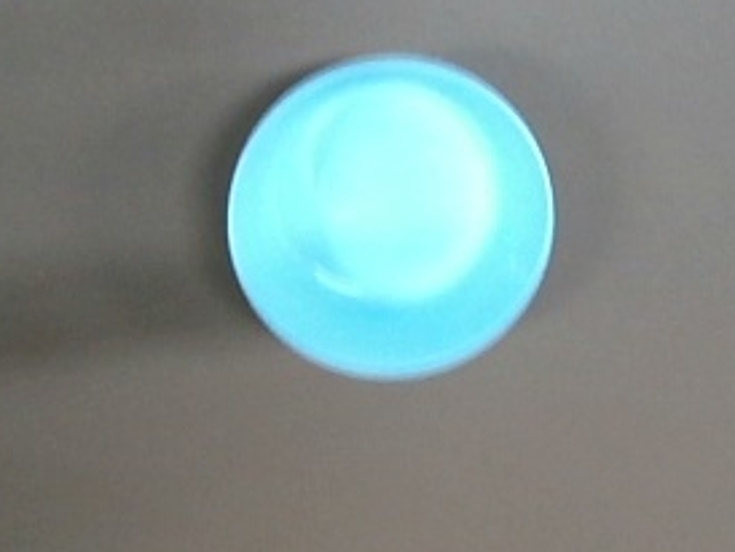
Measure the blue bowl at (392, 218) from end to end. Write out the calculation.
Real span ≈ 12.7 cm
Edge pixels: (274, 333), (506, 102)
Apparent span = √((506 - 274)² + (333 - 102)²) = 327 px
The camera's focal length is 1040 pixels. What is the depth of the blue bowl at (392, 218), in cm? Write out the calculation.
Depth = focal length · real span / apparent span = 1040 · 12.7 / 327 = 40.4 cm
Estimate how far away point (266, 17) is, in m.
0.39
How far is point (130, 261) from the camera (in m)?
0.41
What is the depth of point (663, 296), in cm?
44.7
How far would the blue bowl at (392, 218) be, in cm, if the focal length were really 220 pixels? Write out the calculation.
Depth = focal length · real span / apparent span = 220 · 12.7 / 327 = 8.5 cm
